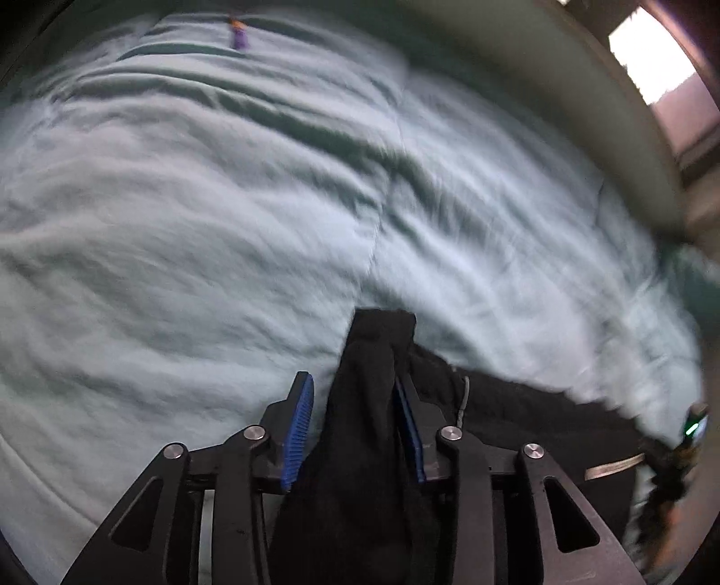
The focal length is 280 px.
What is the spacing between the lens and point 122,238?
3.95 inches

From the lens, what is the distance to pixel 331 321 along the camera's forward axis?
13.7cm

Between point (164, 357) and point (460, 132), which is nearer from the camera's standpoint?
point (164, 357)

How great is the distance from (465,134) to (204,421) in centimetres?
33.8

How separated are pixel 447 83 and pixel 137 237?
0.358 m

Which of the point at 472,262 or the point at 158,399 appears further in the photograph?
the point at 472,262

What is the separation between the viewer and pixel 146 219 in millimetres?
107

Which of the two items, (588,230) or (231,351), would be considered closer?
(231,351)

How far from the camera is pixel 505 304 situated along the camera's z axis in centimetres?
20.2

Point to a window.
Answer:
(652, 67)

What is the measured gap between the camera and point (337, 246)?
0.146 meters

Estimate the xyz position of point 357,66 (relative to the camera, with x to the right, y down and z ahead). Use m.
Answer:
(0.003, -0.238, 0.200)

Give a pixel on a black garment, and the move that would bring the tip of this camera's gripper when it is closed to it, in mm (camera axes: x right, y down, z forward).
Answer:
(373, 405), offset (8, 8, -17)

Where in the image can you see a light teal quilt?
[202,224]

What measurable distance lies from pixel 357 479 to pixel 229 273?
0.350 ft

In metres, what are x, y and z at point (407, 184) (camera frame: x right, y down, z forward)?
(0.036, -0.084, 0.178)

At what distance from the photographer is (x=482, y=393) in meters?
0.164

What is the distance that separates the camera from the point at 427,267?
172mm

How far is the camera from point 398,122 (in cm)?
19.8

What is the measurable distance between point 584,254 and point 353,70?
1.229ft
